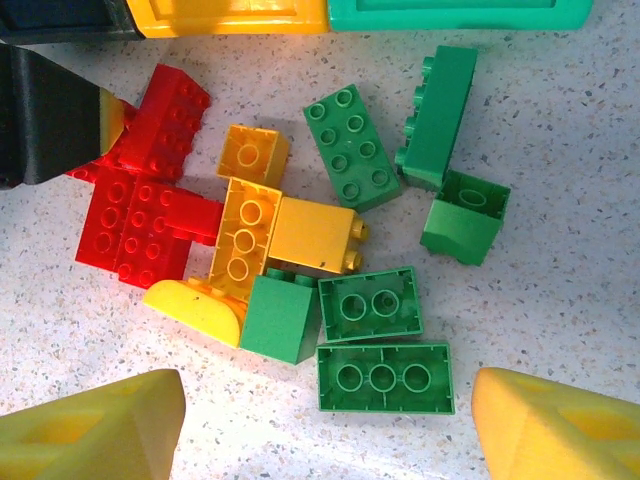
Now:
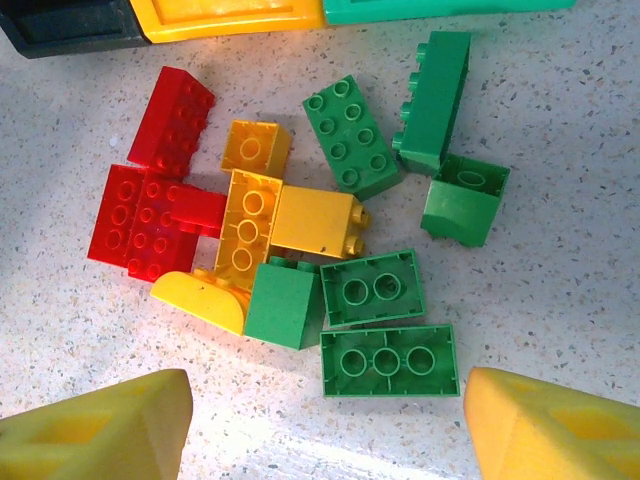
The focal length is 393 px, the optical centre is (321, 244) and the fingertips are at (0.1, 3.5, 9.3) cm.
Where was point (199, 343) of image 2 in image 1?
[191, 350]
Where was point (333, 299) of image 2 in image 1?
[330, 313]
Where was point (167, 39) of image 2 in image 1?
[162, 35]
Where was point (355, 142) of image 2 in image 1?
[356, 154]
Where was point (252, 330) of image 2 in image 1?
[248, 343]
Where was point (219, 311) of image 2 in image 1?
[214, 322]
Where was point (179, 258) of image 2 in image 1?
[172, 264]
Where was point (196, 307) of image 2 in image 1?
[190, 317]
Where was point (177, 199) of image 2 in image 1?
[171, 204]
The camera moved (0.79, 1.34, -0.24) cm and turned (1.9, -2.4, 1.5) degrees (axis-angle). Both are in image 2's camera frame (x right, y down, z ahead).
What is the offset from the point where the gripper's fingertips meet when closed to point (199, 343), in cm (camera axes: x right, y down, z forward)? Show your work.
Match in image 1: (191, 350)
Lens distortion: small
Without the rotation = (191, 350) rotated by (-1.9, 2.4, -1.5) degrees = (211, 366)
Parallax in y = 366 - 343 = 23 px
Pixels from centre = 366 - 244 = 122 px
Depth = (focal length * move down - pixels from centre * move ahead) / parallax = (393 * 1.34 - 122 * (-0.24)) / 23 = (526.62 - (-29.28)) / 23 = 555.9 / 23 = 24.2 cm
Right of the camera = (x - centre x) * depth / focal length = (199 - 321) * 24.2 / 393 = -7.5 cm
Down from the camera = (y - centre y) * depth / focal length = (343 - 244) * 24.2 / 393 = 6.1 cm
From the fingertips = (right, down, depth) - fingertips = (-7.5, 6.1, 24.2) - (0.1, 3.5, 9.3) = (-7.6, 2.6, 14.9) cm
Between the fingers? no
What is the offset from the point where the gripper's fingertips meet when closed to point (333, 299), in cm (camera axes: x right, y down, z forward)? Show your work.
Match in image 1: (330, 313)
Lens distortion: small
Without the rotation = (330, 313) rotated by (-1.9, 2.4, -1.5) degrees = (349, 326)
Parallax in y = 326 - 299 = 27 px
Pixels from centre = 326 - 244 = 82 px
Depth = (focal length * move down - pixels from centre * move ahead) / parallax = (393 * 1.34 - 82 * (-0.24)) / 27 = (526.62 - (-19.68)) / 27 = 546.3 / 27 = 20.2 cm
Right of the camera = (x - centre x) * depth / focal length = (333 - 321) * 20.2 / 393 = 0.6 cm
Down from the camera = (y - centre y) * depth / focal length = (299 - 244) * 20.2 / 393 = 2.8 cm
From the fingertips = (right, down, depth) - fingertips = (0.6, 2.8, 20.2) - (0.1, 3.5, 9.3) = (0.5, -0.7, 10.9) cm
Between the fingers? no
